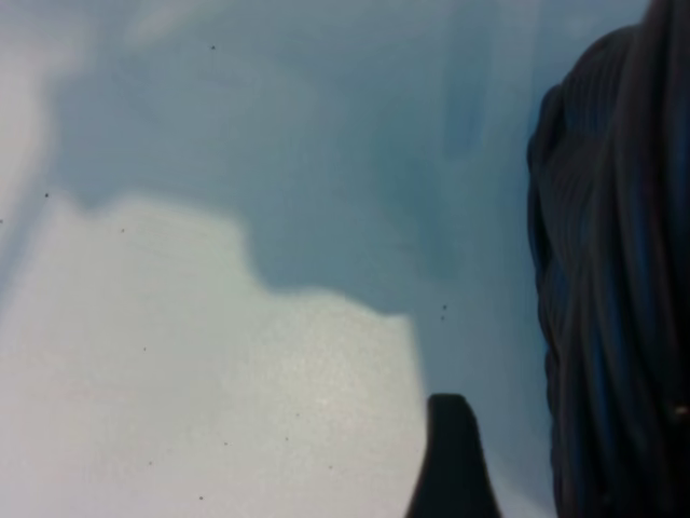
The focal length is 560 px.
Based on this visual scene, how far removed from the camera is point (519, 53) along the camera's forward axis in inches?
4.32

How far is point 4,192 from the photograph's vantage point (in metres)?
0.112

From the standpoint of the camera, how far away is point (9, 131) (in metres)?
0.109

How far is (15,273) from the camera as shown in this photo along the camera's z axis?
0.116 meters

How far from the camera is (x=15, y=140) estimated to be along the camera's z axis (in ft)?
0.358

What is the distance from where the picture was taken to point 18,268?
116 mm

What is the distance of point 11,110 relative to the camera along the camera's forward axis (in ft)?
0.353
